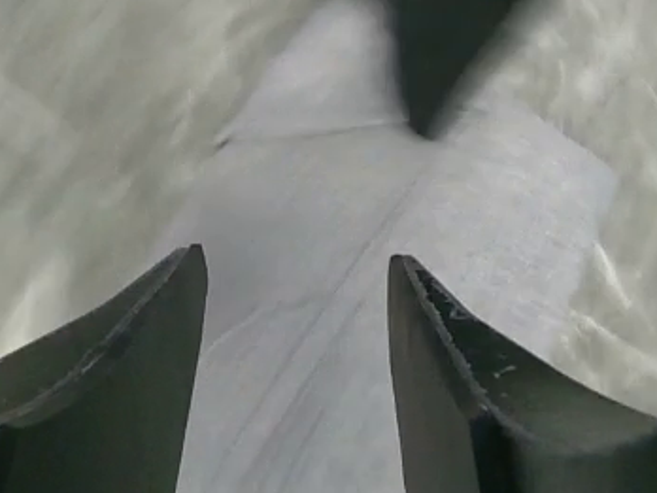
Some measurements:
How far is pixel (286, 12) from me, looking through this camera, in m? 0.304 metres
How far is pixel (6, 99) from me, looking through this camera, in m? 0.266 metres
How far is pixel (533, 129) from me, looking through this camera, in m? 0.334 metres
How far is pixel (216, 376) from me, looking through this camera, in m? 0.276 metres
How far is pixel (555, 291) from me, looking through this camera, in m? 0.326 metres
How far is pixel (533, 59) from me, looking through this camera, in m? 0.339 metres
